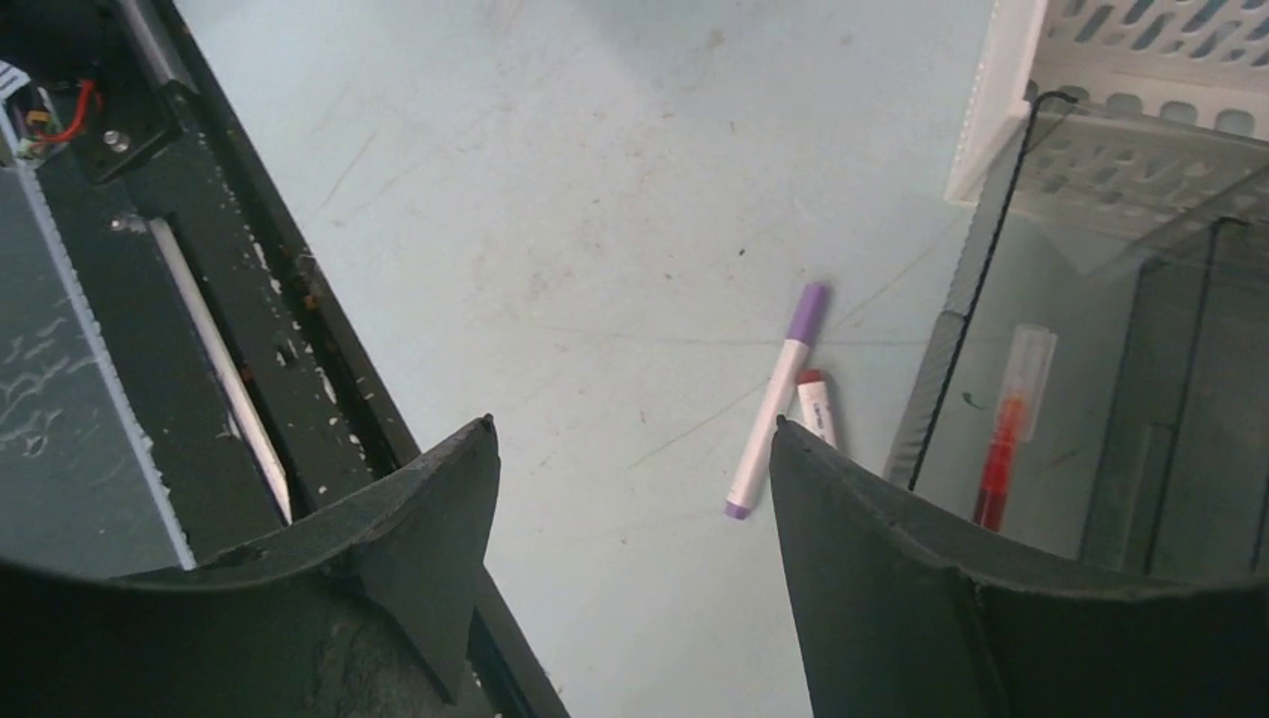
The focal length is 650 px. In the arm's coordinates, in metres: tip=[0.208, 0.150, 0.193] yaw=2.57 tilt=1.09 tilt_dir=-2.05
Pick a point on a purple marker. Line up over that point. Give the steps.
Purple marker: at (751, 471)
Going straight down, the gripper lands at: (703, 457)
Offset right in the image ~ 0.025 m
Offset up in the image ~ -0.007 m
Image right, in the arm's axes = (cos(yaw), sin(yaw)) = (cos(2.57), sin(2.57)) = (-0.841, 0.541)
Image up, in the arm's axes = (-sin(yaw), cos(yaw)) = (-0.541, -0.841)
Move = offset right * image right + offset up * image up = 0.025 * (-0.841, 0.541) + (-0.007) * (-0.541, -0.841) = (-0.017, 0.019) m
Target = tip + move = (0.208, 0.150) + (-0.017, 0.019) = (0.191, 0.169) m
Length of the move = sqrt((-0.017)**2 + 0.019**2) = 0.025 m
Lined up before the move (within 0.02 m)? 0.025 >= 0.02, so no
